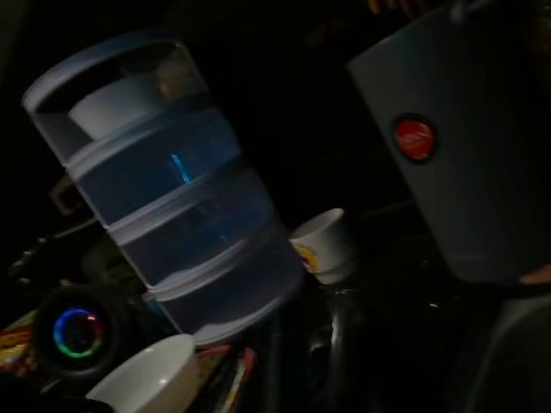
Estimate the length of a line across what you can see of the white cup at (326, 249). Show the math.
Real size: about 7.2 cm
Endpoints: (304, 262), (349, 236)
Size in pixels = sqrt((349 - 304)^2 + (262 - 236)^2) = 52 px
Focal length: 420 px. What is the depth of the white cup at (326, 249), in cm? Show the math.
Distance = focal length * real size / size in pixels = 420 * 7.2 / 52 = 58.2 cm
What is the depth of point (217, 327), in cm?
60.6
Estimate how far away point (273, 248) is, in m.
0.629
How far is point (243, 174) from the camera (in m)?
0.616
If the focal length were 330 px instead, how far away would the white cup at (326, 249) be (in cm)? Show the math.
Distance = focal length * real size / size in pixels = 330 * 7.2 / 52 = 45.7 cm
